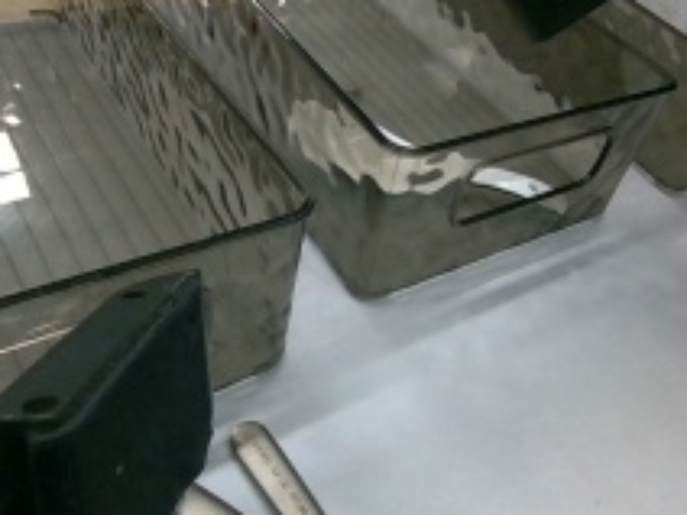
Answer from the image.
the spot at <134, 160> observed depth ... 0.318 metres
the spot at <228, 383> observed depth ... 0.244 metres
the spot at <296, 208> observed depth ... 0.213 metres
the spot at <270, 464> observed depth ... 0.227 metres
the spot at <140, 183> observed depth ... 0.309 metres
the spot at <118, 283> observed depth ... 0.178 metres
